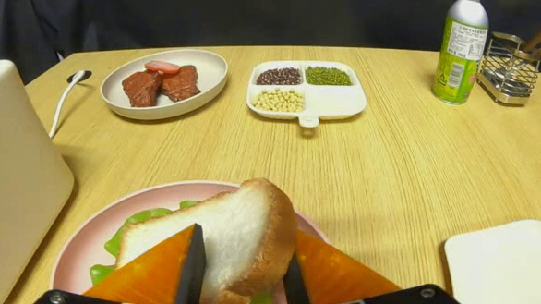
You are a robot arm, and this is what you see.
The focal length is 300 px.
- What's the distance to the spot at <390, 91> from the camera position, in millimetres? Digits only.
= 467
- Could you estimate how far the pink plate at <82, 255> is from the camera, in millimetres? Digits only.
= 192
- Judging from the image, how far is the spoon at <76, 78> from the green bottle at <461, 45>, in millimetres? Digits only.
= 614
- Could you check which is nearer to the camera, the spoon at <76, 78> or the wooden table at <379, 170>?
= wooden table
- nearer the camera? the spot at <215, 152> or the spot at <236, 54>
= spot at <215, 152>
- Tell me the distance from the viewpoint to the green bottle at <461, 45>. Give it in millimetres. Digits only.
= 346
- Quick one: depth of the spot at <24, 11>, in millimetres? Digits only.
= 605
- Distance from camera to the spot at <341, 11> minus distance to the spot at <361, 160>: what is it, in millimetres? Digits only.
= 276
